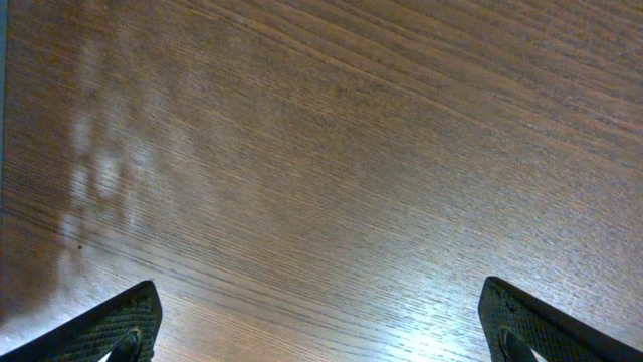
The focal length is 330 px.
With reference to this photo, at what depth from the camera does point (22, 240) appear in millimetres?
227

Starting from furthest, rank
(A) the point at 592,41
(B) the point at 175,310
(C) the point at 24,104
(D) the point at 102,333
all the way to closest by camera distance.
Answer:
(B) the point at 175,310
(C) the point at 24,104
(A) the point at 592,41
(D) the point at 102,333

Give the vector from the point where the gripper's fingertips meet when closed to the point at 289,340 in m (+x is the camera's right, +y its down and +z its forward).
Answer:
(-0.022, 0.075, 0.128)

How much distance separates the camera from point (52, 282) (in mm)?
237

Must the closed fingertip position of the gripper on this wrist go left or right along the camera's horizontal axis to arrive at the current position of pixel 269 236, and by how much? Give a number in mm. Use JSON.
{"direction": "left", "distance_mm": 31}

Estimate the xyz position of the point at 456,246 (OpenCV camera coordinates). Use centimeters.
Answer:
(7.5, 3.6, 18.2)

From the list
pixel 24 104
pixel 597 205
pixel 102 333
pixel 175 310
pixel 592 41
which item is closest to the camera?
pixel 102 333

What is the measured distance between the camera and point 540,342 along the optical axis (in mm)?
69

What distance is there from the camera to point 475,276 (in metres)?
0.19

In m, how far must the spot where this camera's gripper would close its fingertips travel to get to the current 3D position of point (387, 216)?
0.10

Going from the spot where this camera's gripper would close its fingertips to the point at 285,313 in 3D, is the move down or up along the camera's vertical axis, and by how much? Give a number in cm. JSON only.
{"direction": "down", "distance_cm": 5.3}

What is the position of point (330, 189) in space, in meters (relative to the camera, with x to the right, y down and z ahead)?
(0.004, 0.004, 0.181)

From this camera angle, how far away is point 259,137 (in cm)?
17.6

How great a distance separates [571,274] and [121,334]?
0.21 metres

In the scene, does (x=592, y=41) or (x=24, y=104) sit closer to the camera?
(x=592, y=41)

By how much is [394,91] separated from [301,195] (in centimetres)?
7.4

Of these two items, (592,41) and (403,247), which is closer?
(592,41)

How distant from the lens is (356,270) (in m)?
0.20

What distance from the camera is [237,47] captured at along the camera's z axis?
162mm

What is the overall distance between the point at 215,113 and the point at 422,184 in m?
0.12

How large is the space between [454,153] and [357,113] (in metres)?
0.05

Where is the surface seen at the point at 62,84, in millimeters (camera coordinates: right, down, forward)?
(-147, -55, 182)

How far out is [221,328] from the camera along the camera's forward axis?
228 mm

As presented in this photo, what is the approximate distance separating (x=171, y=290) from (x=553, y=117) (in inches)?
9.75

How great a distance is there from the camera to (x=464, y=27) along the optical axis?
5.72 inches

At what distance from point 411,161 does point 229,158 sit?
0.325 feet

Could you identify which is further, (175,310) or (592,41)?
(175,310)
